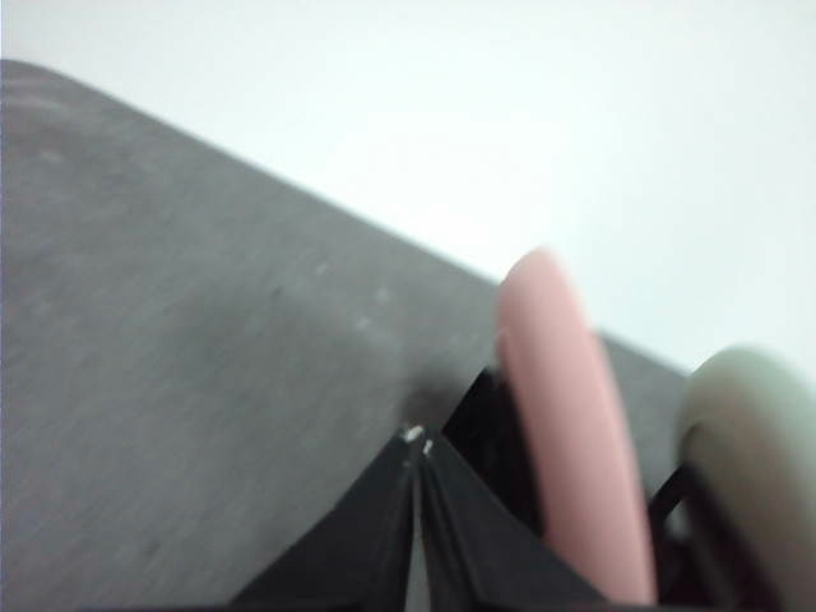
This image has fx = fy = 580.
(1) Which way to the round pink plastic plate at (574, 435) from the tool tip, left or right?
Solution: right
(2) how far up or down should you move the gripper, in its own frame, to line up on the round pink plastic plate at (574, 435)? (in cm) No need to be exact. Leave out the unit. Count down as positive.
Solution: 6
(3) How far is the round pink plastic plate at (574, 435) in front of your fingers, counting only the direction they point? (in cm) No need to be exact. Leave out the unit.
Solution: 9
